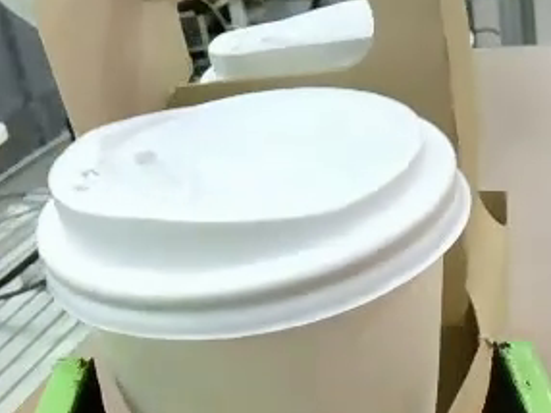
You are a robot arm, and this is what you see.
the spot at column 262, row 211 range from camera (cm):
10.7
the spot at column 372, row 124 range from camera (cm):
13.0
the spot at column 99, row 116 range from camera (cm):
17.4
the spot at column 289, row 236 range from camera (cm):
10.5
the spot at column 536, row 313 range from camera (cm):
34.3
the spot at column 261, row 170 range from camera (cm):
11.9
